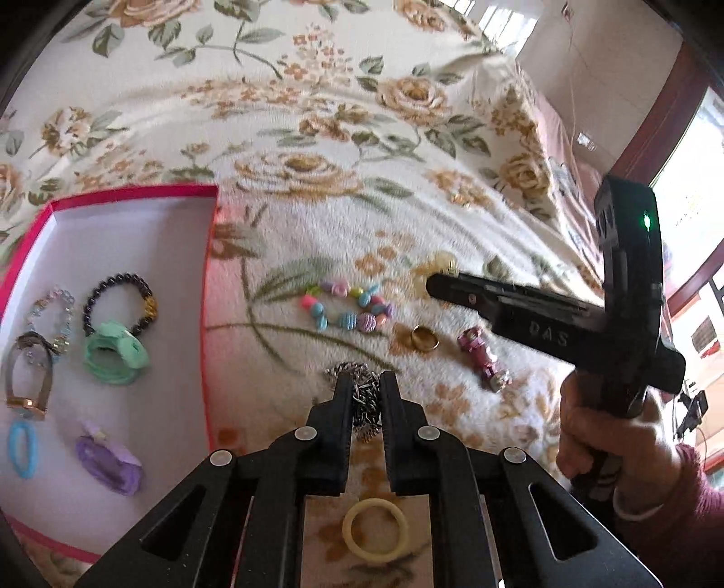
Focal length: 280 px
[request] Is pixel (569,398) less than 32 cm away from where the picture was taken? (yes/no)
[reply] yes
[request] closer one? pixel (343,127) / pixel (156,405)
Tell me briefly.
[reply] Pixel (156,405), by the look of it.
[request] In terms of distance to the camera, which is greater: pixel (303,274) or pixel (346,176)? Answer in a sentence.
[reply] Pixel (346,176) is further.
[request] What's the depth to pixel (357,235)? Tell me briefly.
[reply] About 25.6 cm from the camera.
[request] Distance of pixel (304,176) from the lens? Tell me briefly.
[reply] Estimated at 28.1 cm.
[request] Between pixel (156,405) and pixel (304,176), how far is it? Answer in a sentence.
[reply] I'd say 26.5 cm.
[request] how far pixel (346,176) from pixel (343,127)
Answer in a sentence.
[reply] The distance is about 16.6 cm.
